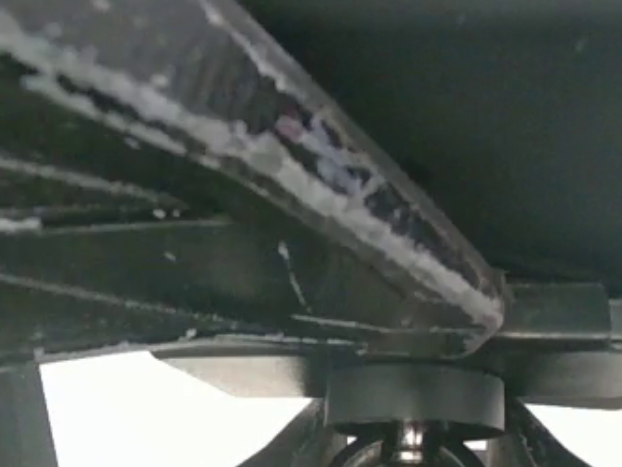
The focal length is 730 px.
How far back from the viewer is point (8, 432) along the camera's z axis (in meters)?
0.333

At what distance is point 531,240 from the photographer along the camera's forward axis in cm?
8.7

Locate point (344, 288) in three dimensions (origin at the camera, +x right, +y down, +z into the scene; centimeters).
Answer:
(0.4, 0.6, 7.9)

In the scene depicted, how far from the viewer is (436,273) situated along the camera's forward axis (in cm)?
7.4

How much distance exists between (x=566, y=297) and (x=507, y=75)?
42 mm

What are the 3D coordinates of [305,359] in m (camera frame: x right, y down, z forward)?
(-0.001, 0.019, 0.110)

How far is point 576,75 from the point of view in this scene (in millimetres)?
62

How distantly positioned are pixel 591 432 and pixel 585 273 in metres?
0.196

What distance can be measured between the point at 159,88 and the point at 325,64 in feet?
0.067

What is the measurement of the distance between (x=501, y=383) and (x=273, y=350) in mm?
36

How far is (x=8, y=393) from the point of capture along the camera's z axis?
0.344 metres

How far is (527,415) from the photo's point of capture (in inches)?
4.66

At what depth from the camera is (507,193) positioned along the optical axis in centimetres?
7.8

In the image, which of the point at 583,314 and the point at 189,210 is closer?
the point at 189,210

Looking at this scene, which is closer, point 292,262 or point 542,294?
point 292,262

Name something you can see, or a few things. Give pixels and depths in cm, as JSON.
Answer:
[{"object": "phone", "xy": [572, 73], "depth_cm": 6.2}]

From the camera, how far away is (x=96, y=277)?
77mm

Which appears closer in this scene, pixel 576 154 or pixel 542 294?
pixel 576 154
